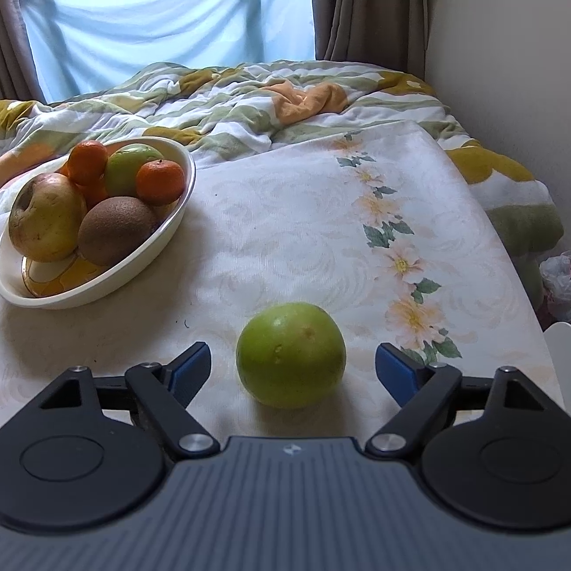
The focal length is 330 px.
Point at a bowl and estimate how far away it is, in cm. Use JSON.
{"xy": [146, 259], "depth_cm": 19.2}
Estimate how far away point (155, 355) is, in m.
0.173
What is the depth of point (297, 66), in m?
0.962
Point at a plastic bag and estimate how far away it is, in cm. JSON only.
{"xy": [570, 286], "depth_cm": 47.1}
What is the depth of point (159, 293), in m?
0.200
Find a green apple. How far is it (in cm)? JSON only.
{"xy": [292, 355], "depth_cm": 12.7}
